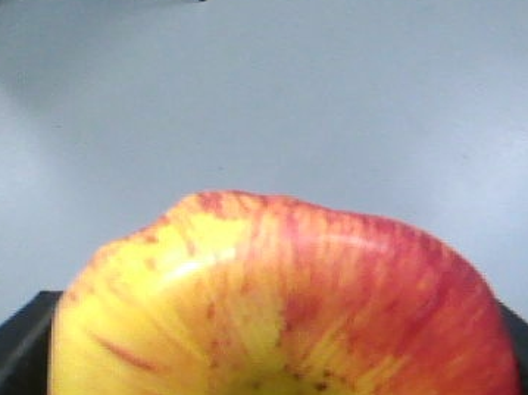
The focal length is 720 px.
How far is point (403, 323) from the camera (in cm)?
9.2
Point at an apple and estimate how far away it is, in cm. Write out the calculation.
Position in the image: (286, 369)
Endpoints: (50, 367), (515, 367)
Size in pixels = 515 − 50 = 465 px
Physical size ≈ 6.0 cm
Distance = focal length × physical size ÷ size in pixels = 720 × 6.0 ÷ 465 = 9.3 cm
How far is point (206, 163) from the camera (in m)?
1.35
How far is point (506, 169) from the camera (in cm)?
132.8
